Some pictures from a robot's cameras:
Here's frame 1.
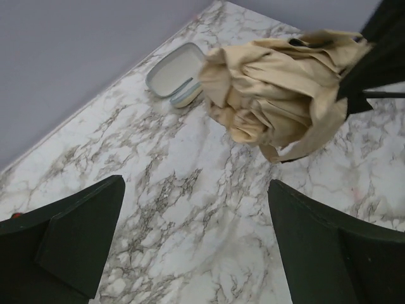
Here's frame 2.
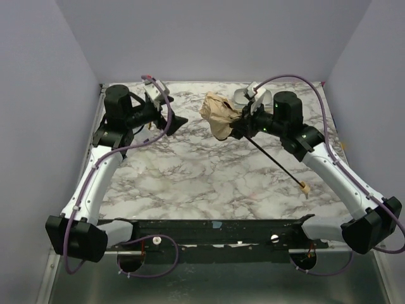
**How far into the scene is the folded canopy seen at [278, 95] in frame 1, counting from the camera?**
~0.187m

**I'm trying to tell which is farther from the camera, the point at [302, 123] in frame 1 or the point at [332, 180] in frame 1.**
the point at [332, 180] in frame 1

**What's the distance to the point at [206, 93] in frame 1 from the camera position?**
~0.219m

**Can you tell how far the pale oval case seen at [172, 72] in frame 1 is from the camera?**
~0.629m

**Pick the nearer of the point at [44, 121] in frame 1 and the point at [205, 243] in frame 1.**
the point at [205, 243] in frame 1

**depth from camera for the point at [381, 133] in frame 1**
~0.554m

